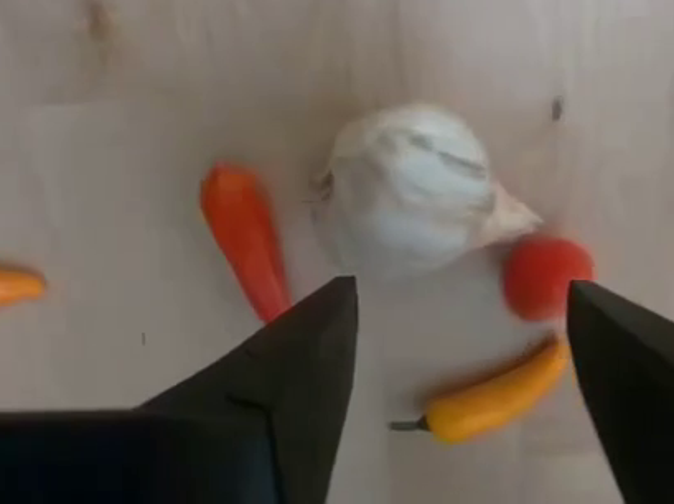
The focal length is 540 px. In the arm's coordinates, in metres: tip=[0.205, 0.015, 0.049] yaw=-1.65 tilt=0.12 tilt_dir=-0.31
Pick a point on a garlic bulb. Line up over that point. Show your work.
Garlic bulb: pixel (414, 193)
Spot straight below the gripper: (458, 268)
Error right in the picture ≈ -0.011 m
Error up in the picture ≈ 0.019 m
Picture right, in the arm's axes = (cos(yaw), sin(yaw)) = (cos(-1.65), sin(-1.65)) = (-0.079, -0.997)
Picture up, in the arm's axes = (-sin(yaw), cos(yaw)) = (0.997, -0.079)
Move = error right × picture right + error up × picture up = -0.011 × (-0.079, -0.997) + 0.019 × (0.997, -0.079) = (0.020, 0.009) m
Goal = tip + move = (0.205, 0.015) + (0.020, 0.009) = (0.225, 0.024) m
Distance to move = √(0.020² + 0.009²) = 0.022 m
Lined up before moving (within 0.02 m)? 0.022 ≥ 0.02, so no
